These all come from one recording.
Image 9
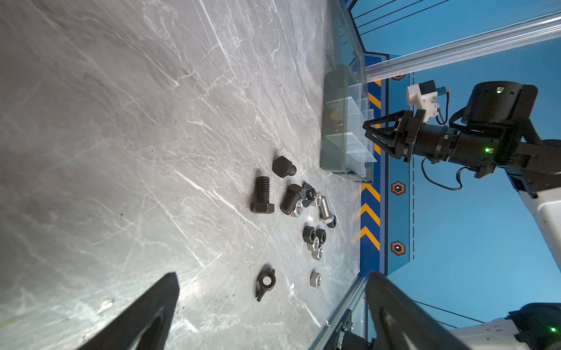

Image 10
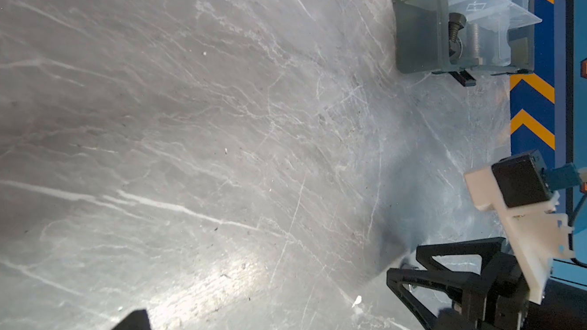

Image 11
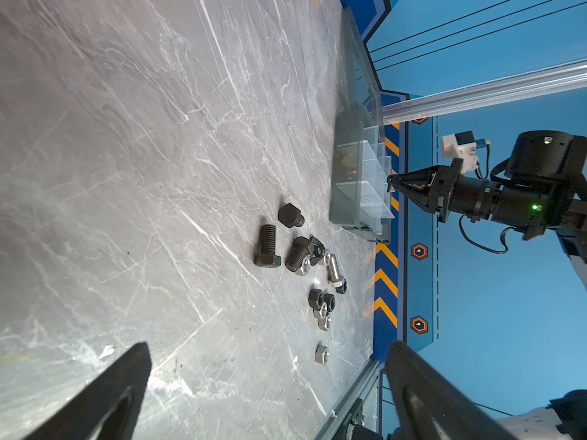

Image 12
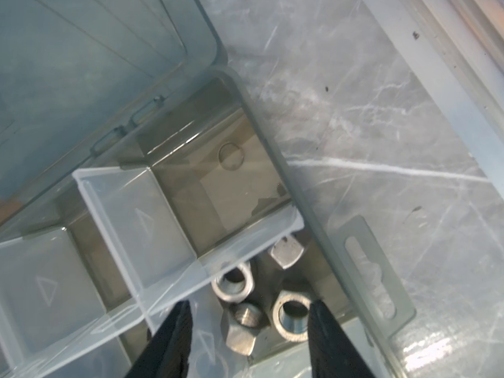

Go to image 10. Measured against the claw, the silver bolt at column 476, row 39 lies right.
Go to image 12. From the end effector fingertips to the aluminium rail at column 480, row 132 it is 0.147 m.
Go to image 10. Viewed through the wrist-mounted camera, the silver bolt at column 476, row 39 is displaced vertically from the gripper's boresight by 0.048 m up.
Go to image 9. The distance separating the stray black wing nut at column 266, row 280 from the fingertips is 0.179 m.
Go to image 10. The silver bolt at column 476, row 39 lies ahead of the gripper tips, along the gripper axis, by 0.322 m.
